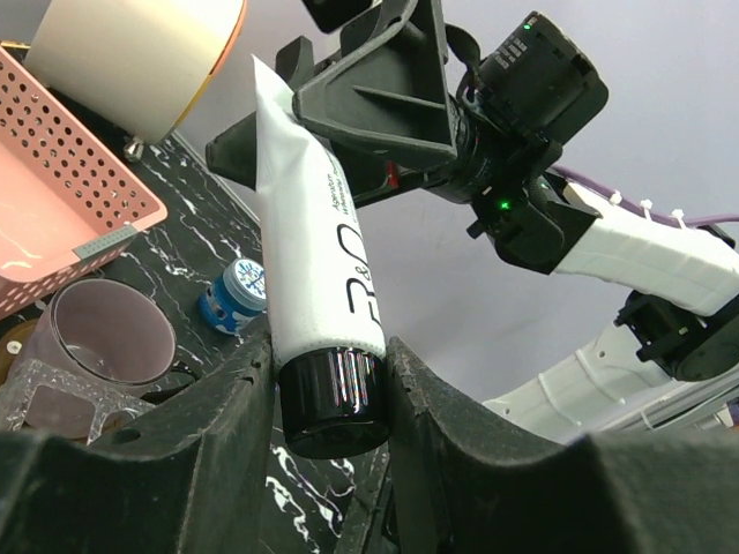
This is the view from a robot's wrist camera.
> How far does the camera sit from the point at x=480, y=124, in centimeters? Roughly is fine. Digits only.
31
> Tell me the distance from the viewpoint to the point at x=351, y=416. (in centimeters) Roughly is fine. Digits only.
12
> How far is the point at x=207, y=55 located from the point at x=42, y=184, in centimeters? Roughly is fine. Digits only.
23
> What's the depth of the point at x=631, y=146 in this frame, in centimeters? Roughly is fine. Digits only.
72
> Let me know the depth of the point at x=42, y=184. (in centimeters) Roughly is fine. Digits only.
50
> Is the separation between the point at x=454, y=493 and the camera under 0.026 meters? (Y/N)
N
